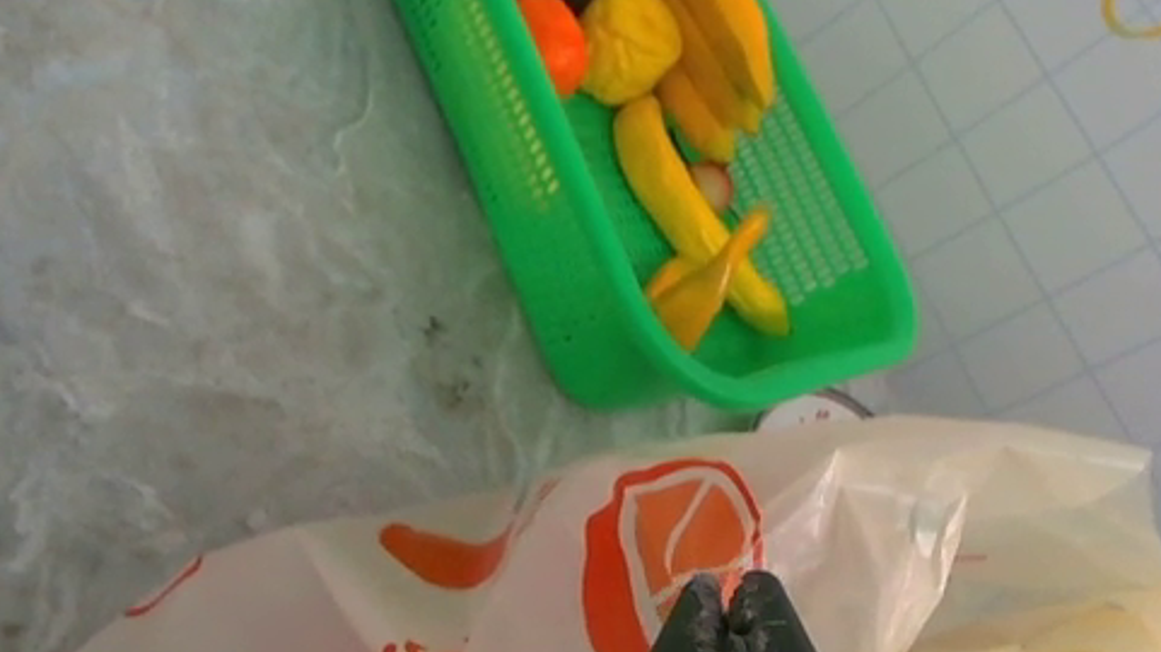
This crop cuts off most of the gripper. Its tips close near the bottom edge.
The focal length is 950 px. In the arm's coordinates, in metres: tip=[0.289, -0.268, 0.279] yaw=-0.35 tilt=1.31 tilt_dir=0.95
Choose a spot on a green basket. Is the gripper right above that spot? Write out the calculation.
Green basket: pixel (515, 201)
Spot straight below the gripper: below the image
Error right in the image ≈ 0.085 m
Error up in the image ≈ 0.303 m
Image right, in the arm's axes = (cos(yaw), sin(yaw)) = (cos(-0.35), sin(-0.35)) = (0.939, -0.343)
Image up, in the arm's axes = (-sin(yaw), cos(yaw)) = (0.343, 0.939)
Move = error right × image right + error up × image up = 0.085 × (0.939, -0.343) + 0.303 × (0.343, 0.939) = (0.184, 0.255) m
New position = tip + move = (0.289, -0.268) + (0.184, 0.255) = (0.473, -0.013) m
Distance to move = √(0.184² + 0.255²) = 0.314 m
Lined up (within 0.02 m)? 0.314 ≥ 0.02, so no
